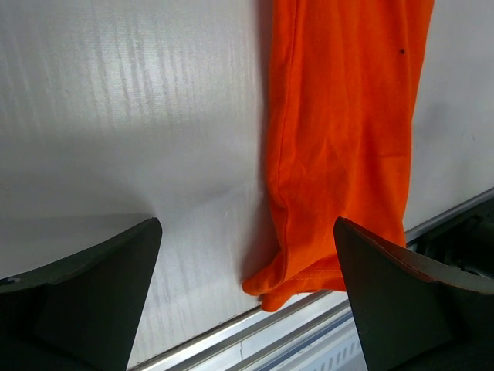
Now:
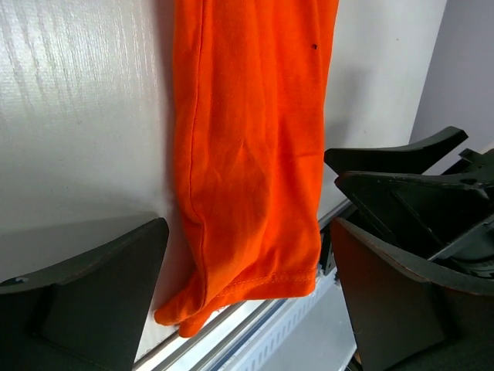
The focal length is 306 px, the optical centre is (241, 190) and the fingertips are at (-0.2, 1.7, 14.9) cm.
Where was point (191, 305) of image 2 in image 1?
[273, 279]
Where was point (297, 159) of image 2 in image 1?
[382, 159]
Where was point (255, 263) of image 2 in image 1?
[335, 254]
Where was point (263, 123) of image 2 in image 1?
[346, 123]
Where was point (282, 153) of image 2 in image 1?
[367, 153]
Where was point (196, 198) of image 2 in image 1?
[283, 186]
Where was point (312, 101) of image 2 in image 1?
[399, 104]
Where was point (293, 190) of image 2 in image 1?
[377, 189]
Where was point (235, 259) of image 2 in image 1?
[313, 244]
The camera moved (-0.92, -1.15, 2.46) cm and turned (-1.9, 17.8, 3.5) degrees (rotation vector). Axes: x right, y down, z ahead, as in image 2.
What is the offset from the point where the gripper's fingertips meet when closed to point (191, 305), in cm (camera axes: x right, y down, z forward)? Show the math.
In image 1: (273, 279)
Lens distortion: small
Corrected for the turn = (273, 279) rotated by (1.9, -17.8, -3.5) degrees = (182, 270)
Shift in y = 270 - 305 = -35 px
Pixels from centre = 270 - 190 = 80 px
Depth = (focal length × move down - pixels from centre × move ahead) / shift = (306 × (-1.15) - 80 × 2.46) / (-35) = (-351.9 - 196.8) / (-35) = -548.7 / (-35) = 15.7 cm
Right of the camera = (x - centre x) × depth / focal length = (191 - 241) × 15.7 / 306 = -2.6 cm
Down from the camera = (y - centre y) × depth / focal length = (305 - 190) × 15.7 / 306 = 5.9 cm
From the fingertips = (right, down, depth) - fingertips = (-2.6, 5.9, 15.7) - (-0.2, 1.7, 14.9) = (-2.4, 4.2, 0.8) cm
Between the fingers? no
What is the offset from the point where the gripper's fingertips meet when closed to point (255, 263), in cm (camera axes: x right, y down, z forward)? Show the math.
In image 1: (335, 254)
Lens distortion: small
Corrected for the turn = (335, 254) rotated by (1.9, -17.8, -3.5) degrees = (240, 238)
Shift in y = 238 - 263 = -25 px
Pixels from centre = 238 - 190 = 48 px
Depth = (focal length × move down - pixels from centre × move ahead) / shift = (306 × (-1.15) - 48 × 2.46) / (-25) = (-351.9 - 118.08) / (-25) = -469.98 / (-25) = 18.8 cm
Right of the camera = (x - centre x) × depth / focal length = (255 - 241) × 18.8 / 306 = 0.9 cm
Down from the camera = (y - centre y) × depth / focal length = (263 - 190) × 18.8 / 306 = 4.5 cm
From the fingertips = (right, down, depth) - fingertips = (0.9, 4.5, 18.8) - (-0.2, 1.7, 14.9) = (1.1, 2.8, 3.9) cm
Between the fingers? no
